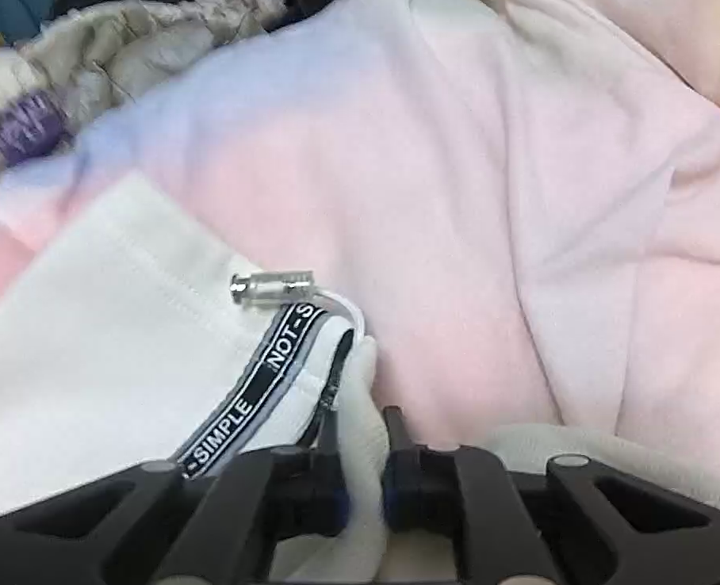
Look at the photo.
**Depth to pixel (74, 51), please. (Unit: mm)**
Its depth is about 729 mm.

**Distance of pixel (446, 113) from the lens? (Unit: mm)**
Pixel (446, 113) sits about 233 mm away.

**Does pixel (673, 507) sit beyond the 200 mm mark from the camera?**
No.

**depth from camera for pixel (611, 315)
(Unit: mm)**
The camera is 164 mm from pixel (611, 315).

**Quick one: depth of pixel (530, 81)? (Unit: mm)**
It's roughly 241 mm from the lens.

